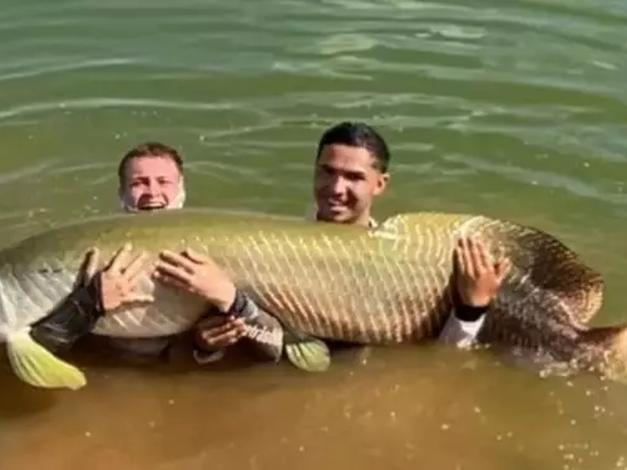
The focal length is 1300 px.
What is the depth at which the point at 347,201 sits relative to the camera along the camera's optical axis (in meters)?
5.00

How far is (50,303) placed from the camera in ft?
15.2

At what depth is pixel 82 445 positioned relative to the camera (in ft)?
15.4

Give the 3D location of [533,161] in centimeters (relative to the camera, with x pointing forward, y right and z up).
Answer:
(705, 119, 40)

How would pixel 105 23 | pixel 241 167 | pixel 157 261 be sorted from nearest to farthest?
pixel 157 261 < pixel 241 167 < pixel 105 23

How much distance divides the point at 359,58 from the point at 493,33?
103 centimetres

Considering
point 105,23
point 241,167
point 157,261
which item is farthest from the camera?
point 105,23

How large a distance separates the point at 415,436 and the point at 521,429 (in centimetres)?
41

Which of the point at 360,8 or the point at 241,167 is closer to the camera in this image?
the point at 241,167

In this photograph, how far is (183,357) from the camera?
5.13 m

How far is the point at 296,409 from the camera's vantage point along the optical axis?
4.91 metres

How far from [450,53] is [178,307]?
3922 mm

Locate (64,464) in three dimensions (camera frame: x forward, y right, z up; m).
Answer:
(4.56, -0.88, -0.81)

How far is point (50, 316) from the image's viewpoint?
464 centimetres

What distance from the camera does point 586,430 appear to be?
4.89m

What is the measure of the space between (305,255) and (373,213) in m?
1.72

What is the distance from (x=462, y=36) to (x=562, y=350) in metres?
3.81

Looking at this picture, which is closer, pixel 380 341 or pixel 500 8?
pixel 380 341

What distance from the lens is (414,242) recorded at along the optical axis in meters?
4.85

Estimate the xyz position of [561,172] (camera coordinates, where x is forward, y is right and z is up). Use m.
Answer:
(6.97, 1.32, 0.33)

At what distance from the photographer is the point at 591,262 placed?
240 inches

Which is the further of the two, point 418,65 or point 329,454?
point 418,65

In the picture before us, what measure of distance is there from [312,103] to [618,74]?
196cm
